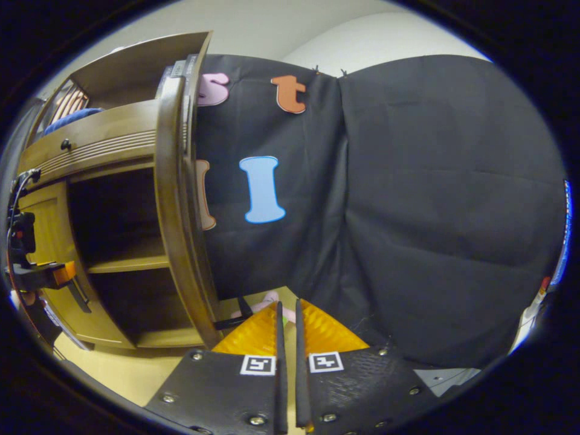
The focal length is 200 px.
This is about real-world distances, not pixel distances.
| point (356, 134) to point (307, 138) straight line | 24 cm |
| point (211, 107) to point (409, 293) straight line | 122 cm |
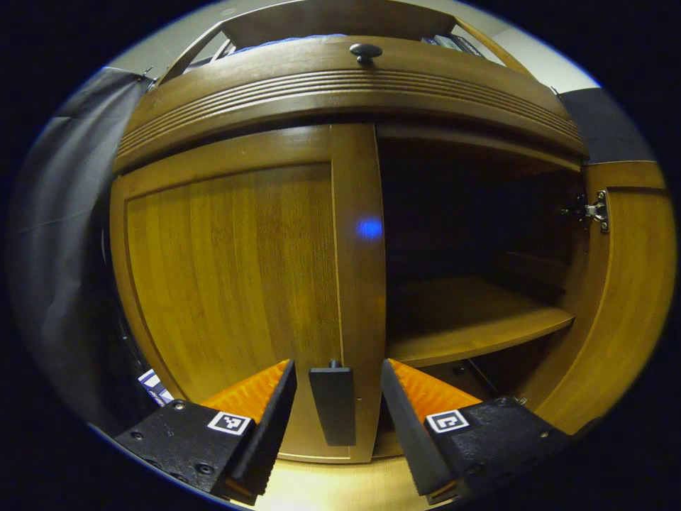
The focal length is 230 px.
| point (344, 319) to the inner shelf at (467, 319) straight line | 16 cm |
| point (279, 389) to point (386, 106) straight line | 22 cm |
